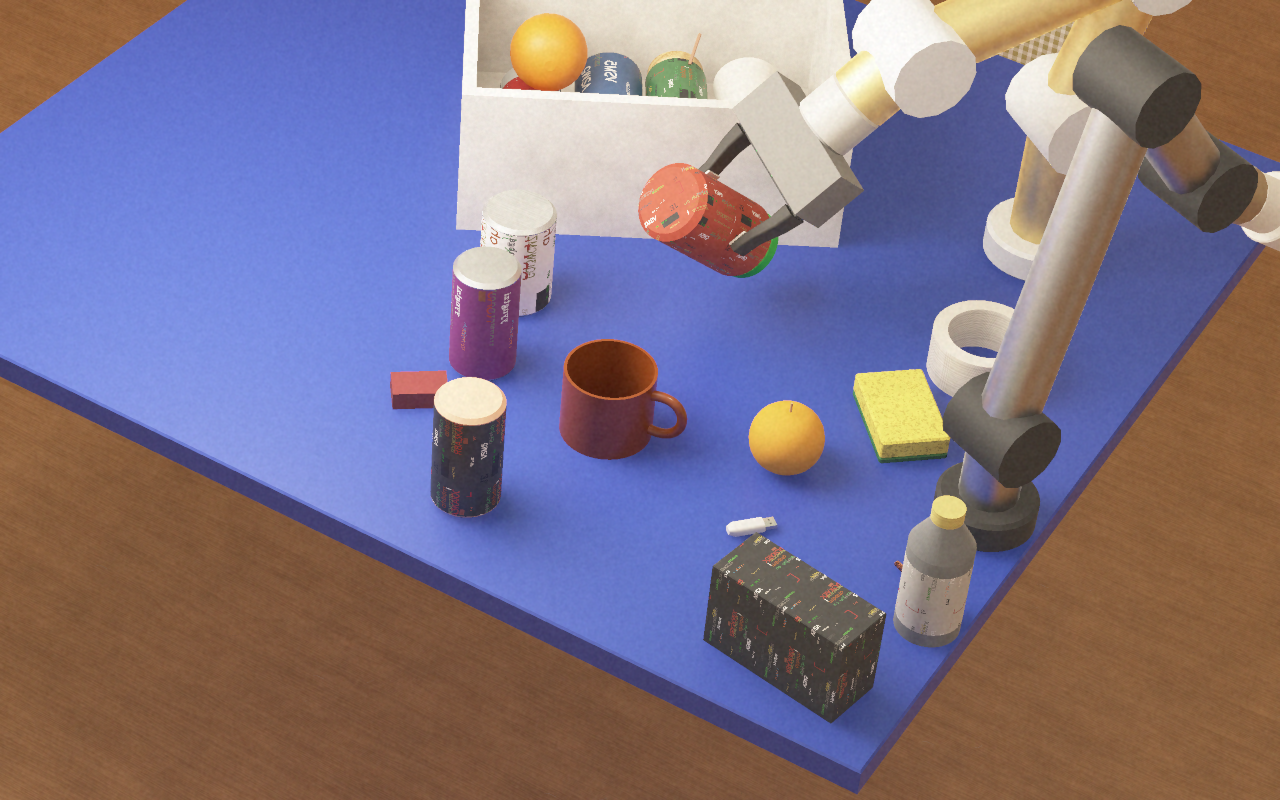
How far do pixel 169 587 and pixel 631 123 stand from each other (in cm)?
105.9

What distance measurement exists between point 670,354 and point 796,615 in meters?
0.475

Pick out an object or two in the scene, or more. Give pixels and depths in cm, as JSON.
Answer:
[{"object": "bottle", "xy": [935, 576], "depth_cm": 260.9}]

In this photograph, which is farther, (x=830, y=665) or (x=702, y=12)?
(x=702, y=12)

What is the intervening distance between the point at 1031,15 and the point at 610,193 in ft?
1.589

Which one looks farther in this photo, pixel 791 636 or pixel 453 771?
pixel 453 771

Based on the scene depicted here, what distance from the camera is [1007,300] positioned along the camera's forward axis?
120.45 inches

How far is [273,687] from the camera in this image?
3.600 metres

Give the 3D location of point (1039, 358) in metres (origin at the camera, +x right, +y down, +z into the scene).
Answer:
(0.358, -0.037, 2.652)

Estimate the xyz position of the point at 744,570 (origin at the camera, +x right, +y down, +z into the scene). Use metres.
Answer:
(0.091, 0.149, 2.588)

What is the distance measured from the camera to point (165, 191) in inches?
121.68

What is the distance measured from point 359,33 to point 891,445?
0.879 meters

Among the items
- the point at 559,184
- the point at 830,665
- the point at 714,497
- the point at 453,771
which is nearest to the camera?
the point at 830,665

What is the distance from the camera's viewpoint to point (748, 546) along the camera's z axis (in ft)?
8.567

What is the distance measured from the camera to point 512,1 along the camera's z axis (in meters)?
3.236

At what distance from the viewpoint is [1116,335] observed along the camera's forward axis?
3029mm

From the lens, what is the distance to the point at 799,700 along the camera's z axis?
2598 millimetres

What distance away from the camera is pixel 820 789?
3.542m
